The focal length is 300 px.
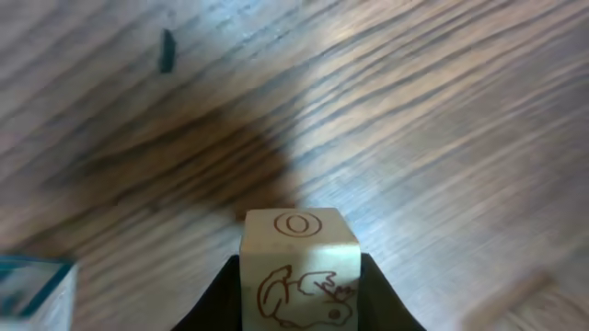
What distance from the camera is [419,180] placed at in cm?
13.1

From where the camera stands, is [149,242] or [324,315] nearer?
[324,315]

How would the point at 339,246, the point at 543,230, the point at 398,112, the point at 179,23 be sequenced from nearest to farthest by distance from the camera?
the point at 339,246
the point at 179,23
the point at 398,112
the point at 543,230

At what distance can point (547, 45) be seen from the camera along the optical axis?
12.5 cm

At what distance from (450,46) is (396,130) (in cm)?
3.8

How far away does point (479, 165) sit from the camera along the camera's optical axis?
13.6cm

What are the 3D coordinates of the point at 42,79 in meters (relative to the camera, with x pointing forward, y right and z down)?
(0.091, -0.078, -0.027)

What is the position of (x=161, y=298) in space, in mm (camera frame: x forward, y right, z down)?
(121, -55, 54)

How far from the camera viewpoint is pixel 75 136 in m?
0.098

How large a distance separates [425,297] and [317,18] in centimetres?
14.1

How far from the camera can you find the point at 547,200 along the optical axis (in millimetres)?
151

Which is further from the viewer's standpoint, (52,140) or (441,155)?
(441,155)

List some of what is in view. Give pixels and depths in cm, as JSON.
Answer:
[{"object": "teal-edged cube", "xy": [33, 290], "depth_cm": 9.3}]

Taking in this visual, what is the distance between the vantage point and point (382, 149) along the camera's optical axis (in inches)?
4.84

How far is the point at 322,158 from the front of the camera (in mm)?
118

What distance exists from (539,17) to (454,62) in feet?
0.135

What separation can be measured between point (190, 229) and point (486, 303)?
0.163 m

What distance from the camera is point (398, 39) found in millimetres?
111
